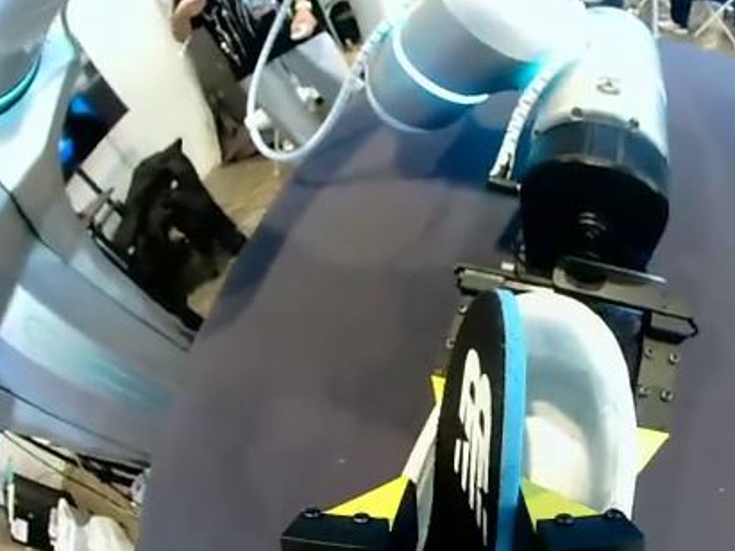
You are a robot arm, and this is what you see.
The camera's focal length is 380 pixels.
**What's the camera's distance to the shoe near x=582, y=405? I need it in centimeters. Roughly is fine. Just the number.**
10

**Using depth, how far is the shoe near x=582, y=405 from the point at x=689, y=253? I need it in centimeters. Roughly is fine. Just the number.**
20

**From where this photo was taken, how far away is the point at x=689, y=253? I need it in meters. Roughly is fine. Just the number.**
0.20

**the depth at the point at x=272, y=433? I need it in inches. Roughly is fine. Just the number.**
10

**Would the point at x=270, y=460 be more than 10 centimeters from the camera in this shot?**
yes

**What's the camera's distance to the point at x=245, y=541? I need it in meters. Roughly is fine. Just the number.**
0.22

